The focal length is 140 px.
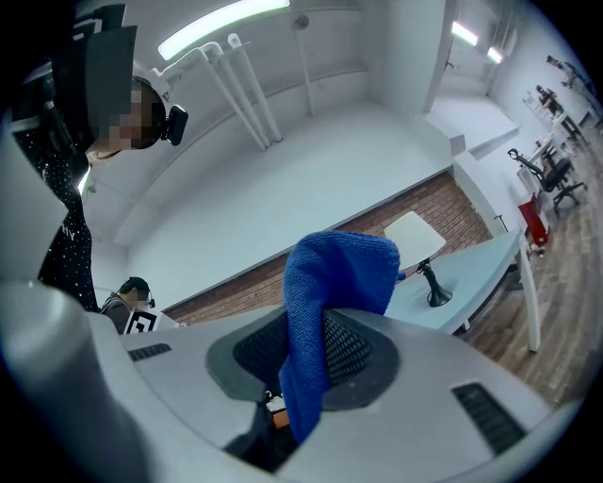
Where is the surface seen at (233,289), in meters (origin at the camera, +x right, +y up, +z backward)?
(-0.731, -0.535, -1.340)

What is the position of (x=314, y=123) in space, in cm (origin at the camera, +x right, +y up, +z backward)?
(14.3, 159.8, -168.3)

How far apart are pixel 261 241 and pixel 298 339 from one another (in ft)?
4.083

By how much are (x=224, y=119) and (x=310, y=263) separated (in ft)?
7.332

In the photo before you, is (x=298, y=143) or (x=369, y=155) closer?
(x=369, y=155)

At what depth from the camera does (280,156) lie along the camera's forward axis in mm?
1577

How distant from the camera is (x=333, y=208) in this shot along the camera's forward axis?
1.223 meters

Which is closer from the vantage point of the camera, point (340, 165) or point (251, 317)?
point (251, 317)

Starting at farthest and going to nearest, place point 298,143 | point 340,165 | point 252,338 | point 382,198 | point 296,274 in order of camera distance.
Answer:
point 298,143 → point 340,165 → point 382,198 → point 296,274 → point 252,338

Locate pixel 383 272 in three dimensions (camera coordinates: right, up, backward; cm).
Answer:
(4.9, -2.2, -8.0)

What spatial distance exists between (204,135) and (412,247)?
2.369 metres

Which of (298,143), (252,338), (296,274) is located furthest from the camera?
(298,143)

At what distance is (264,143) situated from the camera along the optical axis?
1.630m

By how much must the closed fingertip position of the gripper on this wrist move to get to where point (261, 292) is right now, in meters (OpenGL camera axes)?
(-0.395, -0.472, -1.162)

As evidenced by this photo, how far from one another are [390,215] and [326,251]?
4.607 feet

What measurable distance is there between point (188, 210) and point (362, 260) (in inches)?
90.60

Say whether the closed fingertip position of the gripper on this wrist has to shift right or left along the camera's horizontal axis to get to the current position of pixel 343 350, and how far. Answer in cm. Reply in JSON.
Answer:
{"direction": "right", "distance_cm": 3.1}

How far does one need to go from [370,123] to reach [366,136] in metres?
0.331

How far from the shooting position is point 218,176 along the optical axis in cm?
171.3

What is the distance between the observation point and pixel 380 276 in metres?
0.082

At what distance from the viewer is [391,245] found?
0.080 metres

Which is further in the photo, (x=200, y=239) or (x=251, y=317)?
(x=200, y=239)

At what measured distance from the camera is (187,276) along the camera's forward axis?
4.431 feet

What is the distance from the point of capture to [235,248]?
4.308ft

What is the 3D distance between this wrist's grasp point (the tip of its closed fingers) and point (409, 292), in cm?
92.0

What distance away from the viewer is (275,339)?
8.1 cm

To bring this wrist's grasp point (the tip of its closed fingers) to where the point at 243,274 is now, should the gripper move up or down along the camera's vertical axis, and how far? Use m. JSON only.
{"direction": "down", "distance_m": 0.329}
